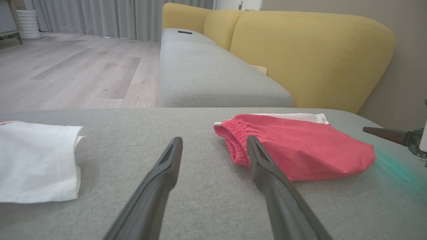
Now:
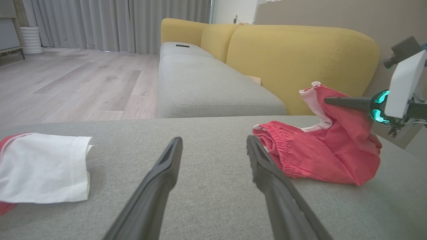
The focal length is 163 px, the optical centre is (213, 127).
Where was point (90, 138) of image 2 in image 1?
[80, 128]
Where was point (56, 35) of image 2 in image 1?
[54, 19]
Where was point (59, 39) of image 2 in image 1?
[57, 23]
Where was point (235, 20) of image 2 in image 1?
[240, 6]
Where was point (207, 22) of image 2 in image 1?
[211, 7]
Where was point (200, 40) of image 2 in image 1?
[203, 27]
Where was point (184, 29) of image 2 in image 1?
[187, 14]
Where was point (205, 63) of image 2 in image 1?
[209, 50]
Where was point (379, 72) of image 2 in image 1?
[393, 64]
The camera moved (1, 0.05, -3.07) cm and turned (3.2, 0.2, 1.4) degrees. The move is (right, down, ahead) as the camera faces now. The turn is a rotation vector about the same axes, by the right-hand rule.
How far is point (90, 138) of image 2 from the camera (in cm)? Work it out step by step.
Match in image 1: (80, 128)
Lens distortion: small
Without the rotation = (80, 128) rotated by (-3.2, -0.2, -1.4) degrees = (79, 140)
Shift in x = 79 − 90 = -11 px
Pixels from centre = 79 − 213 = -134 px
Depth = (focal length × move right − pixels from centre × move ahead) ÷ shift = (163 × 1 − (-134) × (-3.07)) ÷ (-11) = (163 − 411.38) ÷ (-11) = -248.38 ÷ (-11) = 22.6 cm
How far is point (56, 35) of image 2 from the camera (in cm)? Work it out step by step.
Match in image 1: (54, 19)
Lens distortion: too large to triangulate
Depth by eye ≈ 276.0 cm
